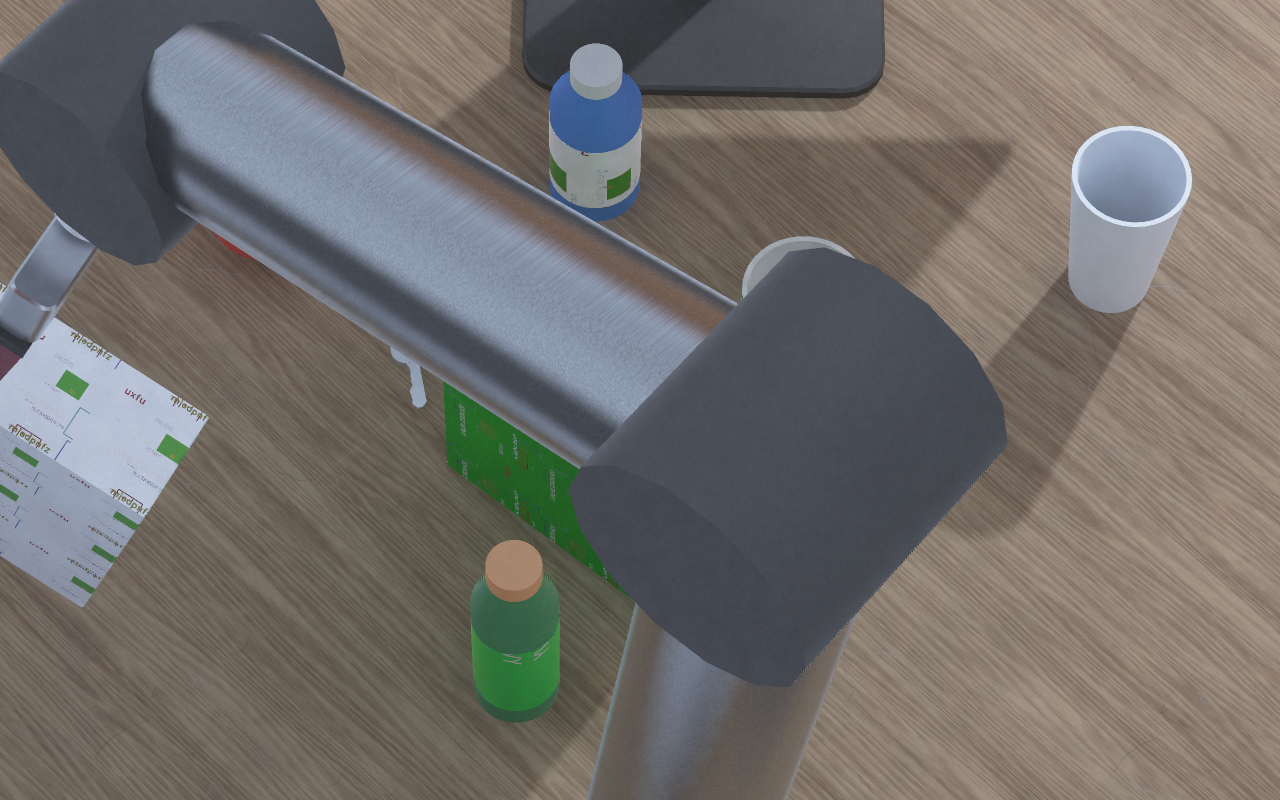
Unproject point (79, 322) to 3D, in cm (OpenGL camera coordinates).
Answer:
(-32.7, 4.5, -233.0)

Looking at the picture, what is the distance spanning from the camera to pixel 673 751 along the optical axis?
1605 millimetres

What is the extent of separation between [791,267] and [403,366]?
895mm

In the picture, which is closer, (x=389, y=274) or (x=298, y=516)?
(x=389, y=274)

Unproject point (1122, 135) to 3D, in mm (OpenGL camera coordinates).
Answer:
(275, 151, -2279)

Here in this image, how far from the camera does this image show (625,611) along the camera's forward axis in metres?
2.243

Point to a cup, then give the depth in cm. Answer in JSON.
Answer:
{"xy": [1123, 214], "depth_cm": 233.8}

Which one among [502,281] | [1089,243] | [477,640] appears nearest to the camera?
[502,281]

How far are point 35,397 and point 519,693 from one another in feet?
1.195

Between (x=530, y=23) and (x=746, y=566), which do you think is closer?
(x=746, y=566)

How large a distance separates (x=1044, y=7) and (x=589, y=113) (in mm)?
332

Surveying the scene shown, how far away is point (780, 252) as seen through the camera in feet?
7.413

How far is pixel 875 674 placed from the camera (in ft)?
7.304

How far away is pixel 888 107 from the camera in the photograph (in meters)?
2.414

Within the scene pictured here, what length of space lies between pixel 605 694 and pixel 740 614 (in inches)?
31.96

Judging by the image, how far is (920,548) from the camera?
7.434ft

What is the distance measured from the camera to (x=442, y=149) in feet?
5.223

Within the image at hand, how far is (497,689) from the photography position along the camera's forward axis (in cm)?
217.6
